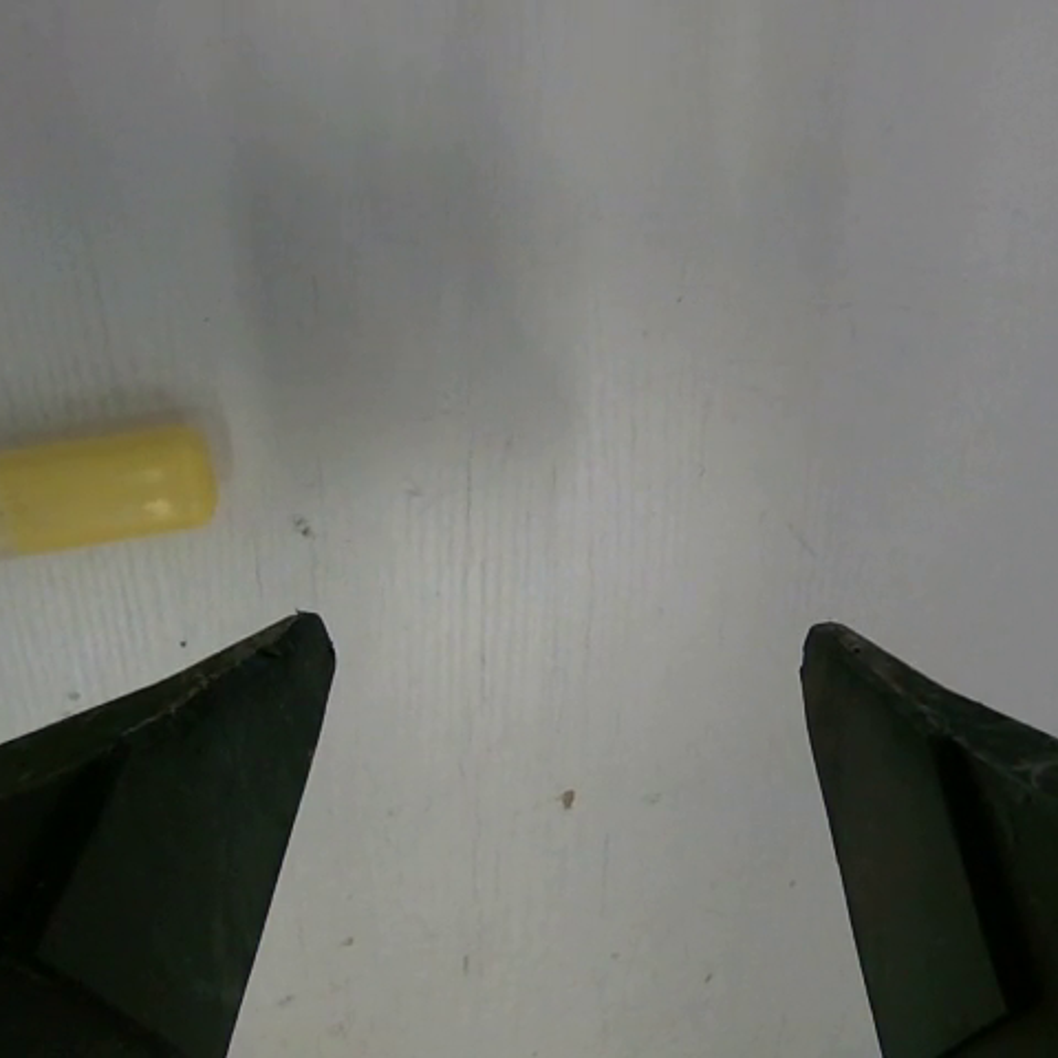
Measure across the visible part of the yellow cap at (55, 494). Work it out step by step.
Actual size ≈ 2.4 cm
Edge pixels: (47, 439), (65, 550)
Size in pixels = √((65 - 47)² + (550 - 439)²) = 112 px
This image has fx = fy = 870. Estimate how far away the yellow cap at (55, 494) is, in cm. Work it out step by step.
Depth = focal length · actual size / size in pixels = 870 · 2.4 / 112 = 18.6 cm
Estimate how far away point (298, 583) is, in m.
0.223
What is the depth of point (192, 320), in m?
0.195
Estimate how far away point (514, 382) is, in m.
0.222
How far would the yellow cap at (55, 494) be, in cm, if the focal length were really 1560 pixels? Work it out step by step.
Depth = focal length · actual size / size in pixels = 1560 · 2.4 / 112 = 33.4 cm
